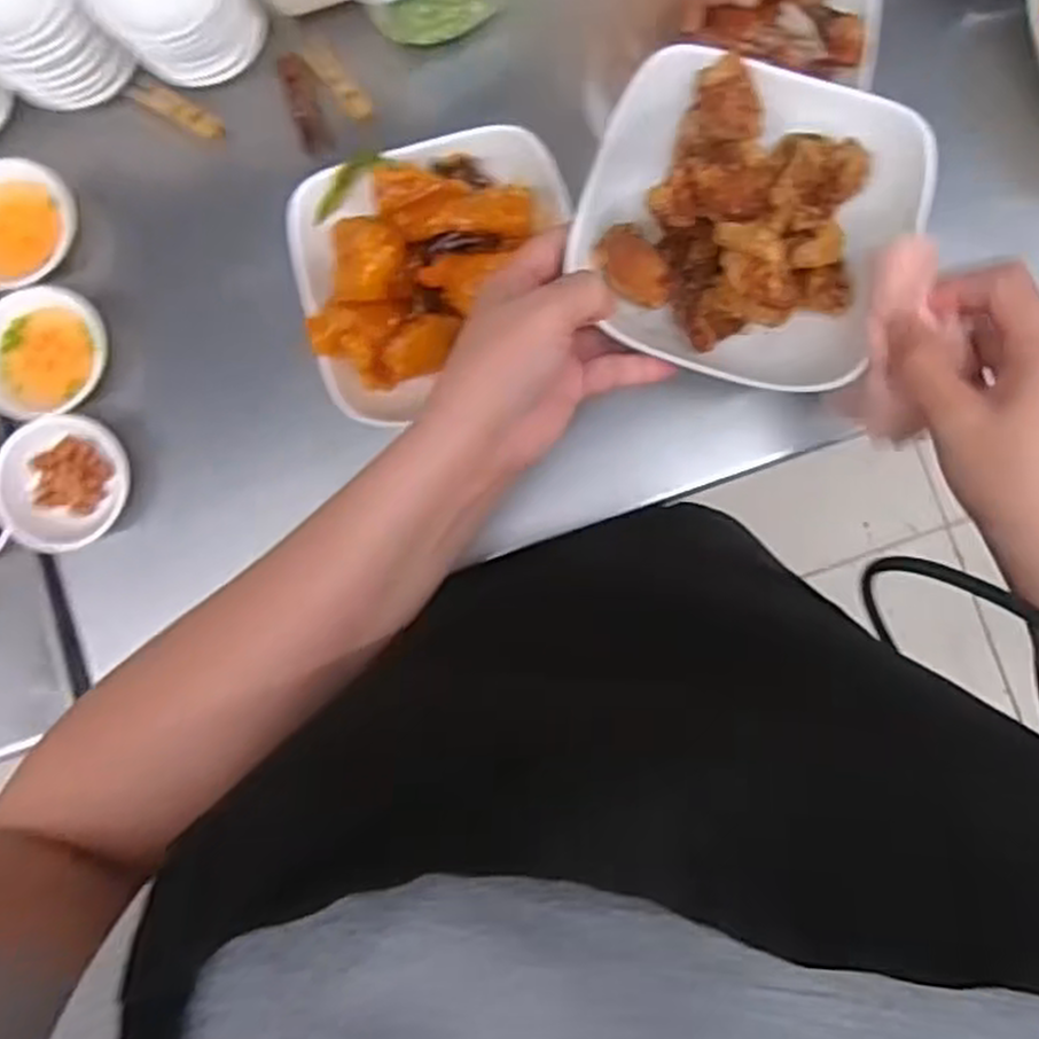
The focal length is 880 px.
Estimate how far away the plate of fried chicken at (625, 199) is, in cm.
41.1
